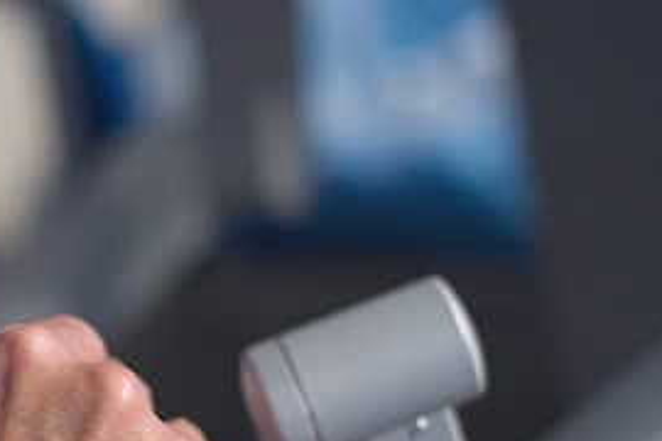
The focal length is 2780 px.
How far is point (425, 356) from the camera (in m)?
0.782
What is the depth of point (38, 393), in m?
0.729
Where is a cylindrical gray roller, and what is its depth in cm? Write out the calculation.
Position in the image: (383, 363)
Edges: (300, 395), (471, 327)
Apparent size = sqrt((471 - 300)^2 + (395 - 327)^2) = 184 px
Physical size: about 5.2 cm
Distance = focal length * physical size / apparent size = 2780 * 5.2 / 184 = 78.6 cm
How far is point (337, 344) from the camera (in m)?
0.780
